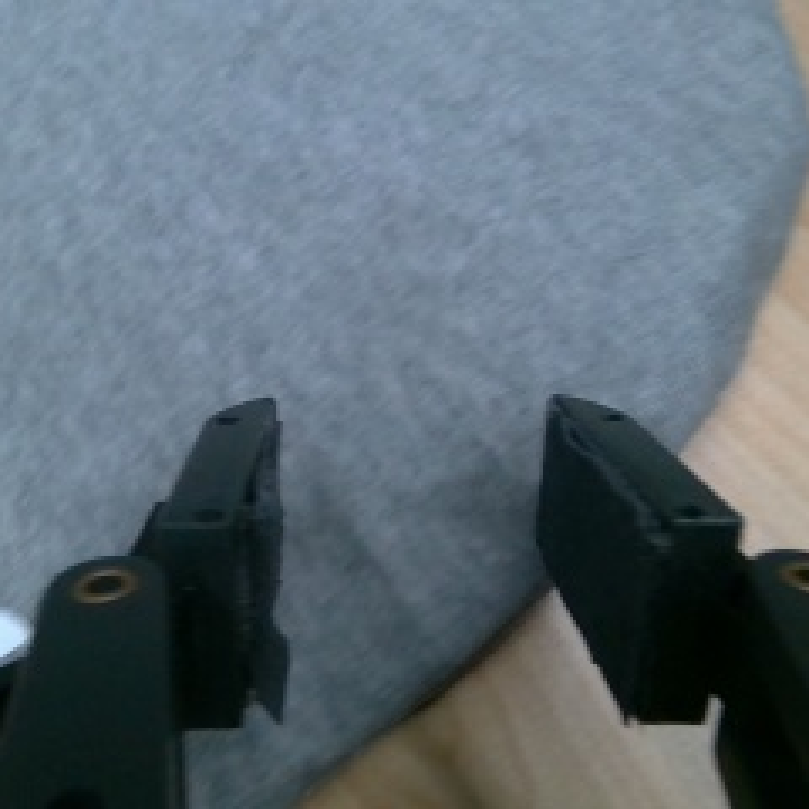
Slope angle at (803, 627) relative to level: 45 deg
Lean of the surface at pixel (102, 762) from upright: 46 deg
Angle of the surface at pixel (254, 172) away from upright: 90 deg
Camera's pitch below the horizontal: 66 deg
